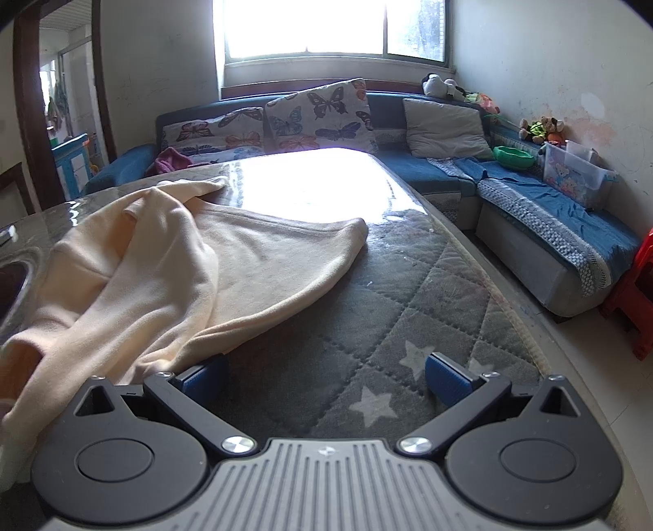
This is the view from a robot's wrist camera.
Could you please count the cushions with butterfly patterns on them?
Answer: Two cushions
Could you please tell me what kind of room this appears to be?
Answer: It appears to be a living room with a window and a tiled floor.
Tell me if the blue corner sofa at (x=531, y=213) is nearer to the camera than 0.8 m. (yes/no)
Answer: no
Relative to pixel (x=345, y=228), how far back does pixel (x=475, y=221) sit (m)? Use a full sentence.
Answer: Relative to pixel (x=345, y=228), pixel (x=475, y=221) is further back by 1.191 m.
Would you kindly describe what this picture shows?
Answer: A robot gripper faces a cream-coloured cloth item lying on a grey, star-patterned quilted surface, with a blue sofa, cushions and toys behind it.
